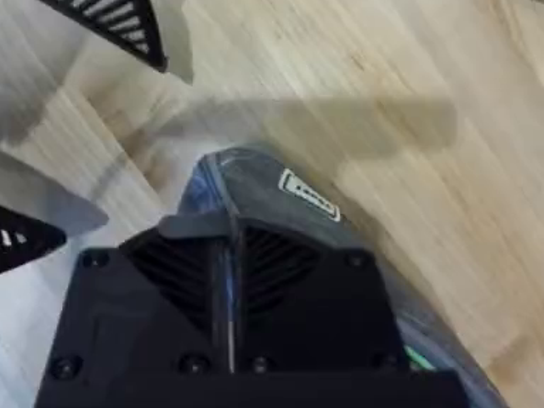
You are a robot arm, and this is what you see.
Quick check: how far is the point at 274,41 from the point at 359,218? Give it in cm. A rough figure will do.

12 centimetres

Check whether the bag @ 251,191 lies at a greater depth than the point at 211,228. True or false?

true

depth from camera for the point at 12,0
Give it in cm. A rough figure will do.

30 centimetres

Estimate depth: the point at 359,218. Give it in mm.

329 millimetres

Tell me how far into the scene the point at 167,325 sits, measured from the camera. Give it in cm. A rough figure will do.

14 centimetres

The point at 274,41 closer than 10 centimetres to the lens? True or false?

false

